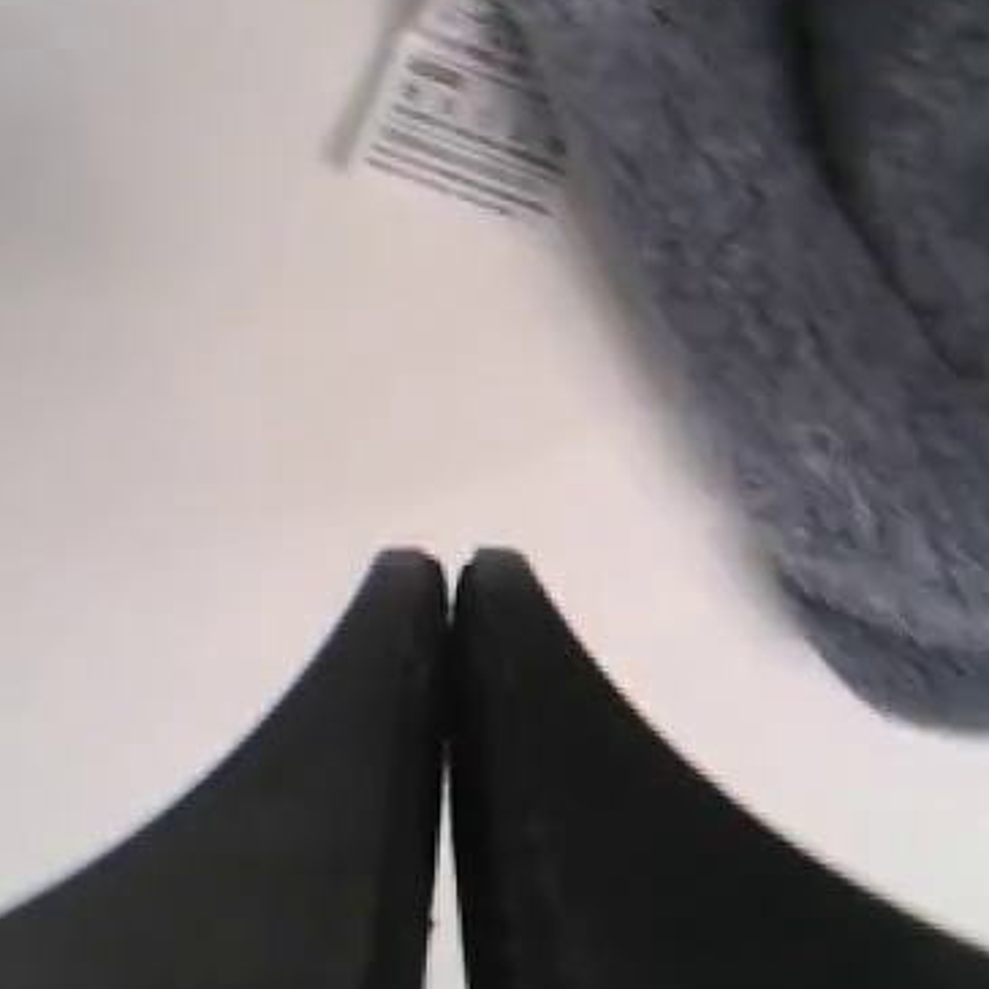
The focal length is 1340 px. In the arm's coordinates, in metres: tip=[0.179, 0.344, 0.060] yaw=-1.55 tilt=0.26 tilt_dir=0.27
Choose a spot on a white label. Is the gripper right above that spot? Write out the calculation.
White label: pixel (465, 115)
Going straight down, the gripper lands at: (467, 530)
Error right in the image ≈ -0.001 m
Error up in the image ≈ 0.057 m
Image right, in the arm's axes = (cos(yaw), sin(yaw)) = (cos(-1.55), sin(-1.55)) = (0.021, -1.000)
Image up, in the arm's axes = (-sin(yaw), cos(yaw)) = (1.000, 0.021)
Move = error right × image right + error up × image up = -0.001 × (0.021, -1.000) + 0.057 × (1.000, 0.021) = (0.057, 0.002) m
New position = tip + move = (0.179, 0.344) + (0.057, 0.002) = (0.236, 0.346) m
Distance to move = √(0.057² + 0.002²) = 0.057 m
Lined up (within 0.02 m)? 0.057 ≥ 0.02, so no
